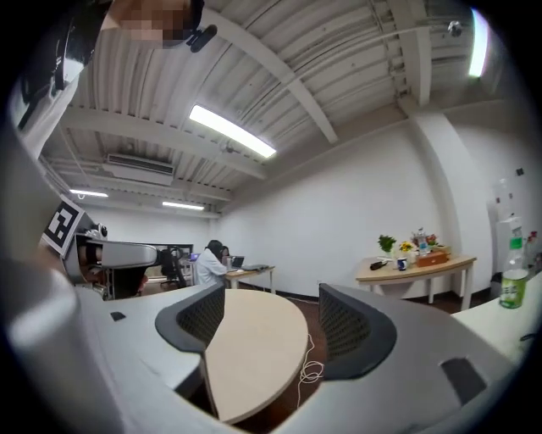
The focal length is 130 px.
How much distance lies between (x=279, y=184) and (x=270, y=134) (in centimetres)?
107.8

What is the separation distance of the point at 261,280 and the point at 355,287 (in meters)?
2.09

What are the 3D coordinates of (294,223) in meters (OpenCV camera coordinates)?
(0.427, 0.085, 2.496)

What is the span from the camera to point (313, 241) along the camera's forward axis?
2.20 metres

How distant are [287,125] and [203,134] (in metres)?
1.46

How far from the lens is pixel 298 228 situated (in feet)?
7.96

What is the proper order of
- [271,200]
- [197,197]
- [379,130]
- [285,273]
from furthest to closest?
[197,197] > [271,200] > [285,273] > [379,130]

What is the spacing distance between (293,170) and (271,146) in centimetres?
102.2

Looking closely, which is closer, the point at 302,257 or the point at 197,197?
the point at 302,257

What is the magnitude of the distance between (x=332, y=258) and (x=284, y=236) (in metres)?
1.06

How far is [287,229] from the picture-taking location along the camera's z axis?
8.520ft

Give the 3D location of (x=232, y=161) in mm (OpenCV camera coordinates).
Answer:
(-781, -1121, 2314)

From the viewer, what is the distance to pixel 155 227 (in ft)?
11.74

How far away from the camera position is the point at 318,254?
2114mm

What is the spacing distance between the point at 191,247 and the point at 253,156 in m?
4.11

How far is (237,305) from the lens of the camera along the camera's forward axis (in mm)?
660

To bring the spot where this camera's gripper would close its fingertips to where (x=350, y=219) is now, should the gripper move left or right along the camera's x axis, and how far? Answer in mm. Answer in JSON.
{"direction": "right", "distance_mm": 1214}

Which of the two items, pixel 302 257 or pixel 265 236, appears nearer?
pixel 302 257

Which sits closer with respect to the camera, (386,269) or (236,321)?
(236,321)

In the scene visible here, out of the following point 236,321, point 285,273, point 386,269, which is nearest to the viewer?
point 236,321

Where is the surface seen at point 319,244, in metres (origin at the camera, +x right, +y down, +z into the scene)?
(0.814, 0.441, 2.121)

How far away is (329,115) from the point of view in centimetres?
169.1

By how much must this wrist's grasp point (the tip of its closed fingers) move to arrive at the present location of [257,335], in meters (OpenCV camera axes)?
(-0.048, 0.378, 0.272)

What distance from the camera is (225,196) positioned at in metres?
3.93

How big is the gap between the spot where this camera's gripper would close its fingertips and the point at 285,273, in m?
2.67

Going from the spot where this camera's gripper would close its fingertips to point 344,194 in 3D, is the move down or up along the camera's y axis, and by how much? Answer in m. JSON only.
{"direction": "up", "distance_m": 0.450}

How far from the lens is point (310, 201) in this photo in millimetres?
2297
